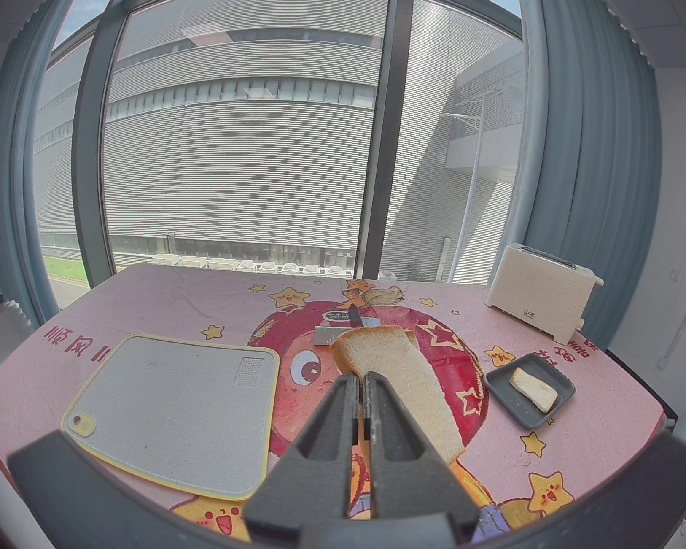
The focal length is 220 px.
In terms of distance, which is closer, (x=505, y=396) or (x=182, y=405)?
(x=182, y=405)

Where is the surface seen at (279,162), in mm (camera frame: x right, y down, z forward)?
(-246, -422, 768)

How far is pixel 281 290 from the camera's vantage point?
19.27 inches

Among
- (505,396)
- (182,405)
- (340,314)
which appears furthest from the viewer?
(340,314)

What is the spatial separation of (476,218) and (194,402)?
1.082 m

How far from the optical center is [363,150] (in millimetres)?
762

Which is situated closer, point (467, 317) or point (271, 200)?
point (467, 317)

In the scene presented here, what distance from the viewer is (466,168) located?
2.551 feet

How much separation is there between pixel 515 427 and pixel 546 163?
0.927 m

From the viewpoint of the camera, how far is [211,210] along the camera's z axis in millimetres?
831

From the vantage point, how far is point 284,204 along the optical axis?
0.836 m

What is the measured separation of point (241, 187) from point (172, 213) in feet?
1.212

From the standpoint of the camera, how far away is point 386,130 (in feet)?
2.200

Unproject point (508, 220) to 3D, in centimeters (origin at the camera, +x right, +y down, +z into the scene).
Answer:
(71.9, -22.9, 79.9)

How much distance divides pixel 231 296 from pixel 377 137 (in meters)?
0.694

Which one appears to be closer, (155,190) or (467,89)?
(467,89)

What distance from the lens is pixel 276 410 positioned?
0.227 meters

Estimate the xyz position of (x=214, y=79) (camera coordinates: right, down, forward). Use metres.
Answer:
(-0.525, -0.765, 0.614)

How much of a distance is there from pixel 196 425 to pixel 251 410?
0.064 m

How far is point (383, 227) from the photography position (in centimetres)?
81.0

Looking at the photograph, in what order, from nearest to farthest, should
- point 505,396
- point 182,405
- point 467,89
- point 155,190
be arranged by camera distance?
point 182,405 < point 505,396 < point 467,89 < point 155,190

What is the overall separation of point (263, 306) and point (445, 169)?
827 mm

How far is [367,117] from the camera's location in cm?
70.9
